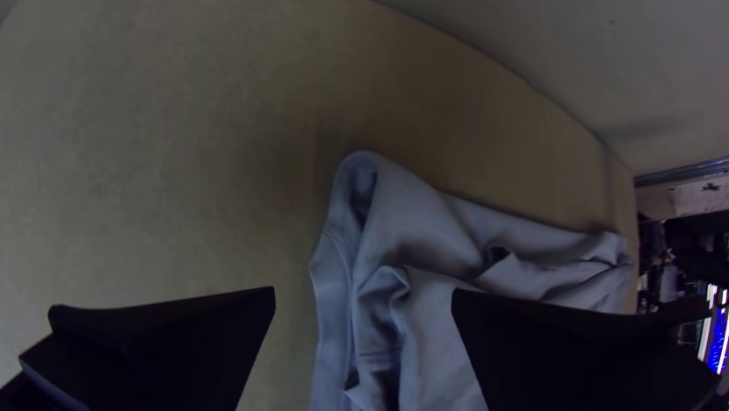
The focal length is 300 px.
Between the spot at pixel (x=340, y=396) and the spot at pixel (x=325, y=84), what's closest to the camera?
[A] the spot at pixel (x=340, y=396)
[B] the spot at pixel (x=325, y=84)
A
For this image, determine the depth of the spot at pixel (x=123, y=114).
[A] 2.4 inches
[B] 5.1 inches
B
Find the distance between the spot at pixel (x=147, y=53) and the camera.
[A] 8.2 inches
[B] 3.6 inches
[C] 5.4 inches
[D] 12.3 inches
C
Say which is more distant from the camera: the spot at pixel (x=251, y=251) or the spot at pixel (x=227, y=324).
[A] the spot at pixel (x=227, y=324)
[B] the spot at pixel (x=251, y=251)
B
Checking: how far is the spot at pixel (x=127, y=222) from my camera right now?
[A] 5.0 inches
[B] 9.7 inches
A
